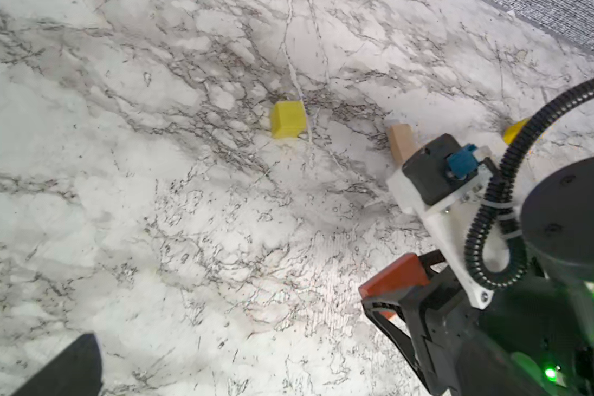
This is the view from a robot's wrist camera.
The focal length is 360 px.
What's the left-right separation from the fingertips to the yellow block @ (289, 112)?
The lateral move that lines the hand up with the yellow block @ (289, 112) is 0.7 inches to the right.

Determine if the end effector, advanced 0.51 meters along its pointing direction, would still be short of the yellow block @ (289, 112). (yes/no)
No

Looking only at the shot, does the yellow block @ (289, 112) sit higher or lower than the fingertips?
The yellow block @ (289, 112) is higher in the shot.

